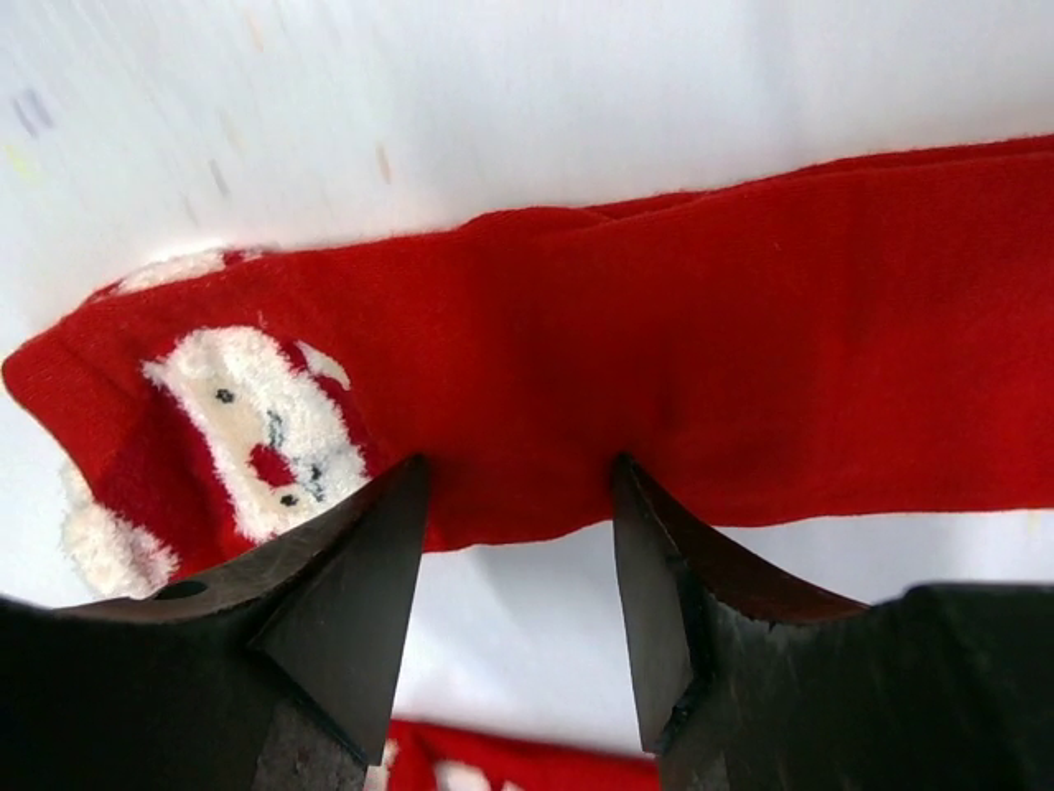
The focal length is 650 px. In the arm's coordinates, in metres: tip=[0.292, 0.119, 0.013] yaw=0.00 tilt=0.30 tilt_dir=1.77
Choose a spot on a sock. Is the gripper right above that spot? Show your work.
Sock: pixel (814, 341)
Spot straight below the gripper: (517, 472)
Offset right in the image ≈ 0.059 m
Offset up in the image ≈ 0.036 m
Image right, in the arm's axes = (cos(yaw), sin(yaw)) = (cos(0.00), sin(0.00)) = (1.000, 0.000)
Image up, in the arm's axes = (-sin(yaw), cos(yaw)) = (0.000, 1.000)
Move = offset right * image right + offset up * image up = 0.059 * (1.000, 0.000) + 0.036 * (0.000, 1.000) = (0.059, 0.036) m
Goal = tip + move = (0.292, 0.119) + (0.059, 0.036) = (0.351, 0.155) m
Distance to move = sqrt(0.059^2 + 0.036^2) = 0.069 m
Lined up (within 0.02 m)? 0.069 >= 0.02, so no
